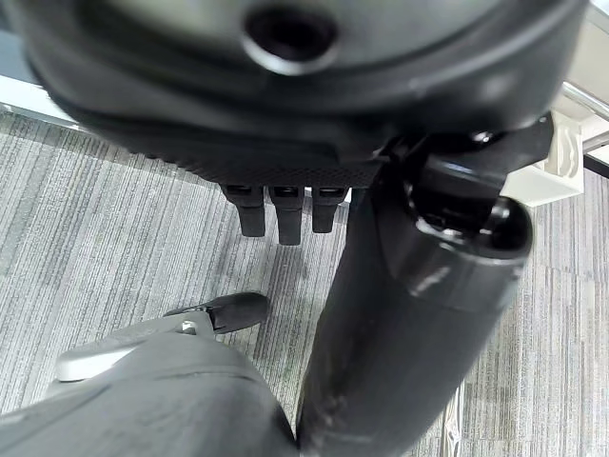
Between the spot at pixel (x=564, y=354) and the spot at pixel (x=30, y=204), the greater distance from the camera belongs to the spot at pixel (x=564, y=354).
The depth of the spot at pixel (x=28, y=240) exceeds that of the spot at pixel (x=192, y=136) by 18.0 inches.
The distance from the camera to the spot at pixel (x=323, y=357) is 3.4 inches.
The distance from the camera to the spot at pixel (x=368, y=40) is 1.8 inches.
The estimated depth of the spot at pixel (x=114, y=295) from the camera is 21.4 inches.
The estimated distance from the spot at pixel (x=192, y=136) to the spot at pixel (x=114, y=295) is 24.1 inches.
